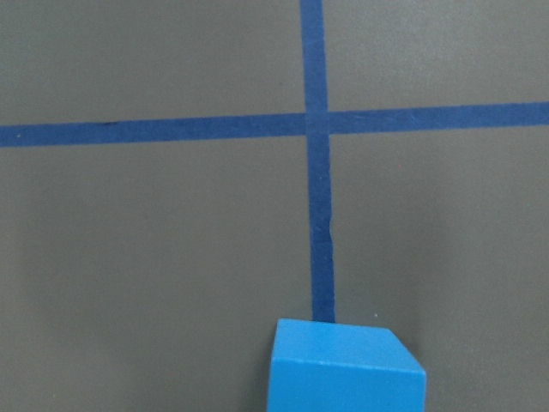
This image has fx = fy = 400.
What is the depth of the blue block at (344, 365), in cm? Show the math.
Real size ≈ 4.7 cm
Edges: (271, 365), (420, 365)
Apparent size = 420 - 271 = 149 px
Depth = focal length × real size / apparent size = 400 × 4.7 / 149 = 12.6 cm
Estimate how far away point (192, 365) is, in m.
0.174
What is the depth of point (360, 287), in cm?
17.1
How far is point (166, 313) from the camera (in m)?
0.176
